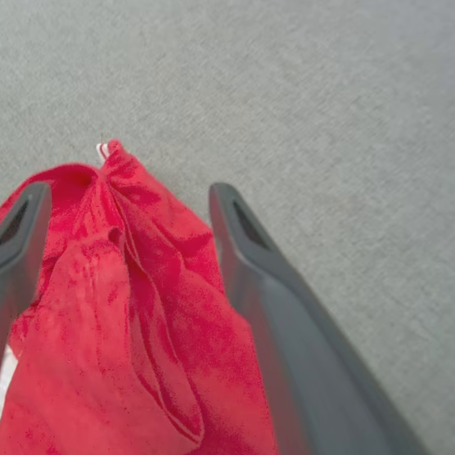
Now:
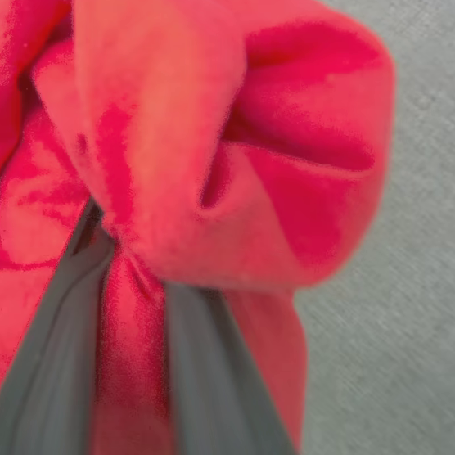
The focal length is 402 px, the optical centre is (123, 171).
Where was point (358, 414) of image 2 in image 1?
out of view
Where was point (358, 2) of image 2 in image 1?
out of view
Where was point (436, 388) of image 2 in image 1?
out of view
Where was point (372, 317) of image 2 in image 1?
out of view
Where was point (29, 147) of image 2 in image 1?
out of view
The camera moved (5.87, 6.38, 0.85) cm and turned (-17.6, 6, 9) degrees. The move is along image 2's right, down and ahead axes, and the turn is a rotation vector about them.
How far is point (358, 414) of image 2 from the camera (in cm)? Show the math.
Same point in image 1: out of view, so can't triangulate
Estimated depth ≈ 15.7 cm
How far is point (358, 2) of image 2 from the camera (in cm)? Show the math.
Same point in image 1: out of view, so can't triangulate
Estimated depth ≈ 18.4 cm
